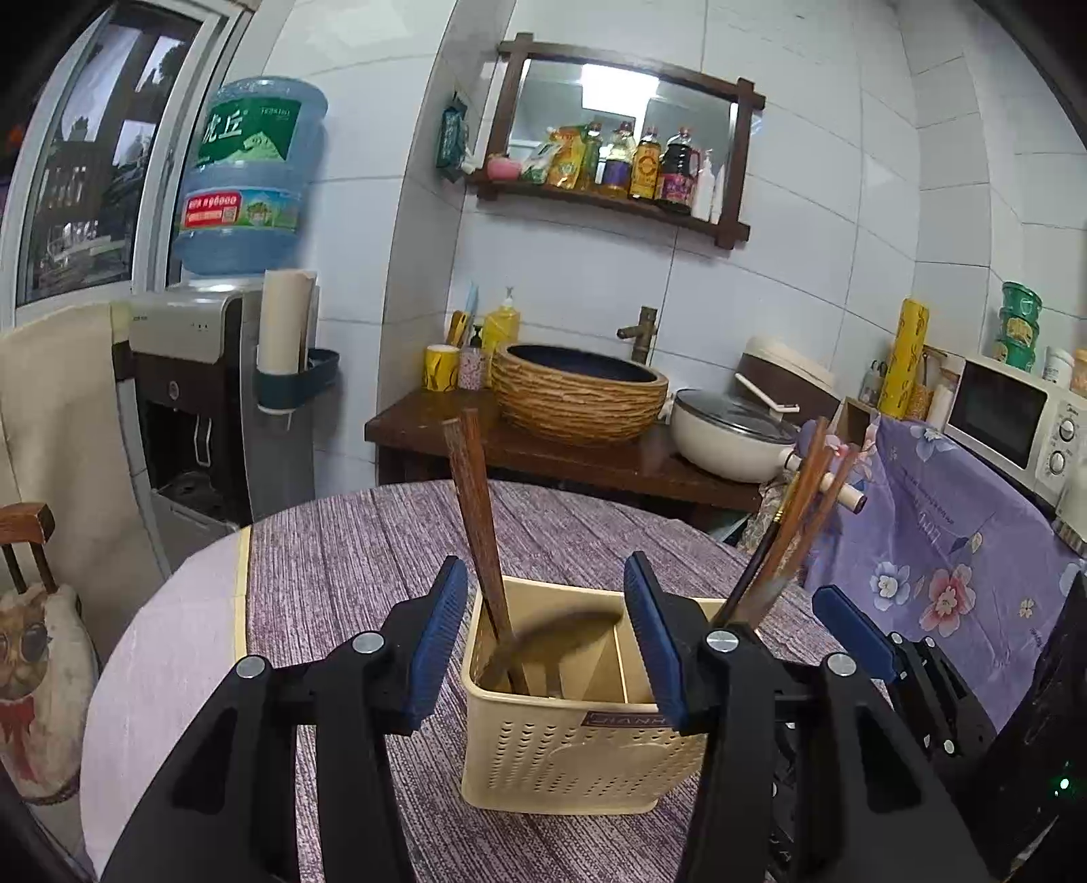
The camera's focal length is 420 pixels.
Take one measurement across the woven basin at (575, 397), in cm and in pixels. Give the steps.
Actual size ≈ 33.2 cm
Edge pixels: (492, 379), (656, 412)
Apparent size = √((656 - 492)² + (412 - 379)²) = 167 px
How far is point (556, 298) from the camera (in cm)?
106.0
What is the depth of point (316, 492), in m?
0.884
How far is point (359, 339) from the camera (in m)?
0.742
